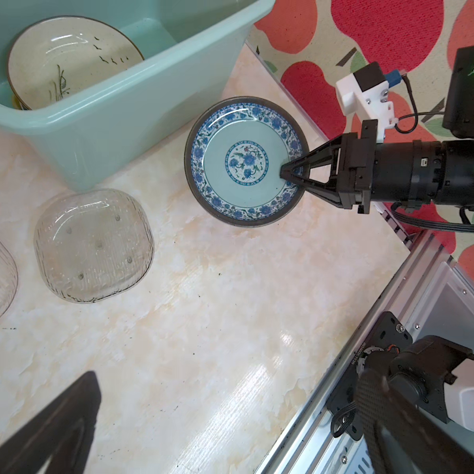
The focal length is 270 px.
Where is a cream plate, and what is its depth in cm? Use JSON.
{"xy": [74, 61], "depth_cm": 39.0}
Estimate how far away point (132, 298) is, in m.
0.377
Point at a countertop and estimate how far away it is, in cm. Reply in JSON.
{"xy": [184, 328], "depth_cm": 38.5}
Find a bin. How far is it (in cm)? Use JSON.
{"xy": [102, 123], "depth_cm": 28.6}
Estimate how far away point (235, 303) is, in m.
0.415
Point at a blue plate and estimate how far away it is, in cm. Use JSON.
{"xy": [241, 160], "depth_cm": 33.1}
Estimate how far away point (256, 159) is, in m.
0.332
